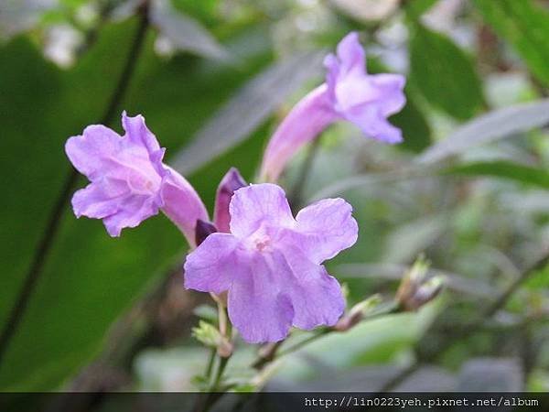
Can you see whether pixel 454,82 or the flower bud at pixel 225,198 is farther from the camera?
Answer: pixel 454,82
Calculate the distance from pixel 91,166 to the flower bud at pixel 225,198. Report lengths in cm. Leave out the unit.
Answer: 2.5
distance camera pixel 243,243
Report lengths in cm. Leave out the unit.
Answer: 17.5
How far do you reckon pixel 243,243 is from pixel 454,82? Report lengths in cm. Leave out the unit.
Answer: 11.5
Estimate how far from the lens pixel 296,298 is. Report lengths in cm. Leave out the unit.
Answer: 17.4
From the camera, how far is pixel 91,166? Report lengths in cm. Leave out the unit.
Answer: 18.5
